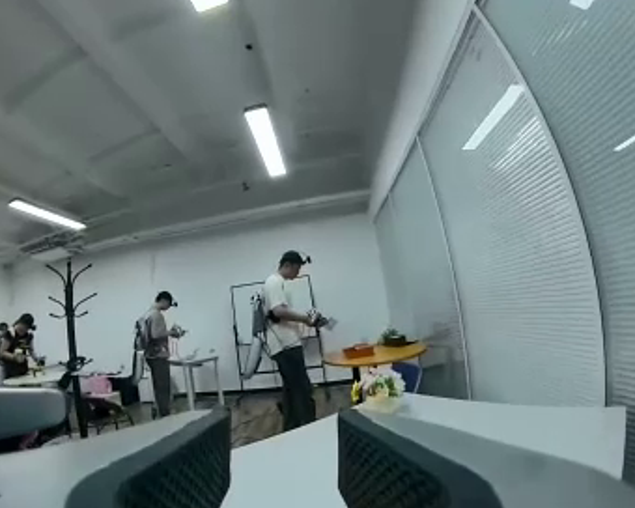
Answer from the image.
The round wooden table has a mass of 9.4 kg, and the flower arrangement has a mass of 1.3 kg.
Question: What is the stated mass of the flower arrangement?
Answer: 1.3 kg

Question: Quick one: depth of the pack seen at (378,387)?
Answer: 1.07 m.

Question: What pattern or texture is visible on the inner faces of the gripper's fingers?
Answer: The inner faces of the gripper's fingers have a dark, crosshatched texture.

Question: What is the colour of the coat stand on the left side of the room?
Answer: Black

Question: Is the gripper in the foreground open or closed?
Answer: The gripper is open, with a clear gap between its two fingers.

